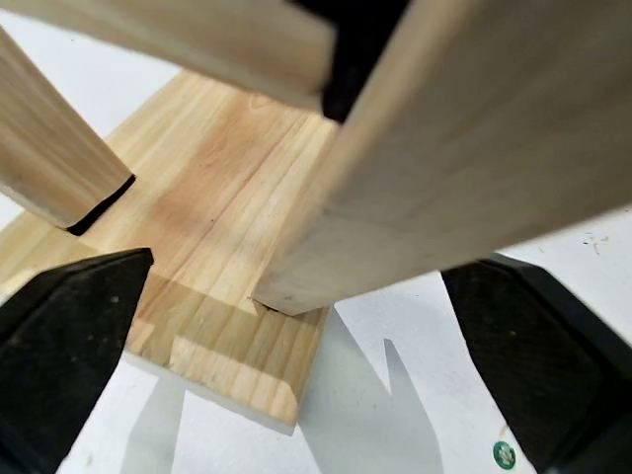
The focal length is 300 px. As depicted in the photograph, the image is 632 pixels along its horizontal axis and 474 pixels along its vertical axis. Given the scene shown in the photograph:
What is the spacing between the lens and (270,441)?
0.367ft

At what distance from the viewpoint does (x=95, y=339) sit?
2.77 inches

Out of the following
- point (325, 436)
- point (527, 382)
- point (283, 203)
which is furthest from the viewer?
point (283, 203)

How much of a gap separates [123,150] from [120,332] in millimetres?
141

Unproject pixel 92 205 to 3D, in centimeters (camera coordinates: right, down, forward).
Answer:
(-10.7, -2.1, 14.6)

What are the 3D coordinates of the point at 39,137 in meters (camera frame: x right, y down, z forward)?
(-0.106, -0.043, 0.115)

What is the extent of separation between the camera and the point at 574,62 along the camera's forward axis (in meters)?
0.024

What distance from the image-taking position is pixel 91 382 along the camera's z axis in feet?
0.224

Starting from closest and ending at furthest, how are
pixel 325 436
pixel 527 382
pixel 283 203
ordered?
pixel 527 382
pixel 325 436
pixel 283 203

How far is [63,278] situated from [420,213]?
7.2 cm

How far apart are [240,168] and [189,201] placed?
0.121 feet

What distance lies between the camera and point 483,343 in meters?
0.073

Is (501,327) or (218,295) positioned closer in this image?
(501,327)

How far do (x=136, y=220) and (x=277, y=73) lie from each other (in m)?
0.137

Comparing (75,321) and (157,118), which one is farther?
(157,118)

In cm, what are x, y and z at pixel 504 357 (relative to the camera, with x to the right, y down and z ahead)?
(4.2, 2.4, 6.6)

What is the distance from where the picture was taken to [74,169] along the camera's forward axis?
0.132 metres

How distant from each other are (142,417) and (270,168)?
137 millimetres

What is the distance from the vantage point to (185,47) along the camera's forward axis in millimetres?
45

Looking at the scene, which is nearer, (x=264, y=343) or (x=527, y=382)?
(x=527, y=382)

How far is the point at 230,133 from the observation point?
194 millimetres

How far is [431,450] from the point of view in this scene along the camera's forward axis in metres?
0.118

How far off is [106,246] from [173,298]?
45 millimetres
